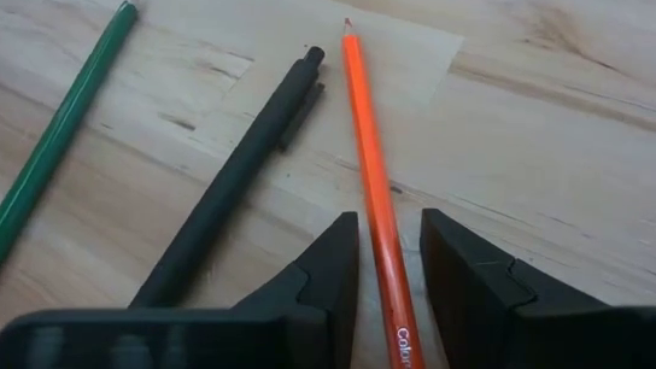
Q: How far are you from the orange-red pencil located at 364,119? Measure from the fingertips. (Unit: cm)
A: 3.8 cm
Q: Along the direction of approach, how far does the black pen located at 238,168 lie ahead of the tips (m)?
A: 0.016 m
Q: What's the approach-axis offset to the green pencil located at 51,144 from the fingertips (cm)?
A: 3.1 cm
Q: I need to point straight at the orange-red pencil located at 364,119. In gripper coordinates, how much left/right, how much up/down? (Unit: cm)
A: Left by 0.7 cm, up by 2.1 cm
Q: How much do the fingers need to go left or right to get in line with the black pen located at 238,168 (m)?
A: Left by 0.046 m
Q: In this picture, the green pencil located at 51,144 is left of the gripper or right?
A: Left
